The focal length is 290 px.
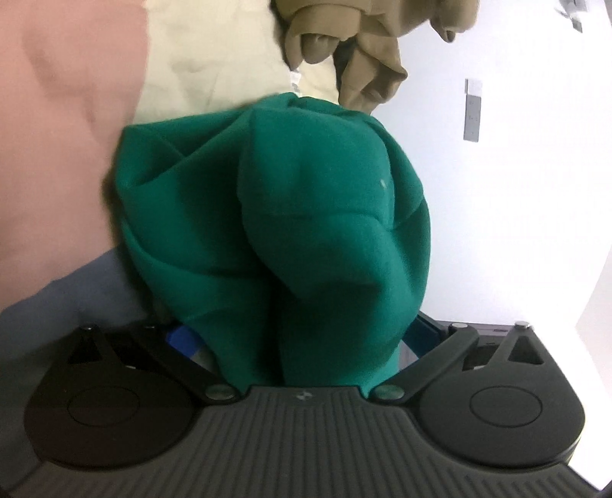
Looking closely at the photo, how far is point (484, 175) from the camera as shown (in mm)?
1376

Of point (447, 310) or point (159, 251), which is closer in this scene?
point (159, 251)

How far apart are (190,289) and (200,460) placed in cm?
6.0

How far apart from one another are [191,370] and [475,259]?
191.6cm

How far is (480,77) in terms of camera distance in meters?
1.128

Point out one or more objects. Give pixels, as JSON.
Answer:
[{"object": "crumpled tan garment", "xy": [344, 38]}, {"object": "dark green sweatshirt", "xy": [306, 215]}]

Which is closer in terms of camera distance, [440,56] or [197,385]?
[197,385]

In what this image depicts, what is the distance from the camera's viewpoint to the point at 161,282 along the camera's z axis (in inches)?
3.41

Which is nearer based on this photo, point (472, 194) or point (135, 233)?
point (135, 233)

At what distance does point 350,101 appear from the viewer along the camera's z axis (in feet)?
1.462

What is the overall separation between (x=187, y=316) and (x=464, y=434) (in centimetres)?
9.2

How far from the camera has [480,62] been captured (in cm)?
108.6

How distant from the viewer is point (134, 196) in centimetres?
7.6

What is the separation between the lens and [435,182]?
149.6 cm

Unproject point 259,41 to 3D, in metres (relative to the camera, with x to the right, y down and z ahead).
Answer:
(-0.030, -0.128, 0.145)

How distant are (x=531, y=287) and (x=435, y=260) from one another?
2.701 feet

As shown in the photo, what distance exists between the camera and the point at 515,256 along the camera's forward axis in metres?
1.500

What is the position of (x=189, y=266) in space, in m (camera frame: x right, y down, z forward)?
(-0.039, 0.008, 0.089)
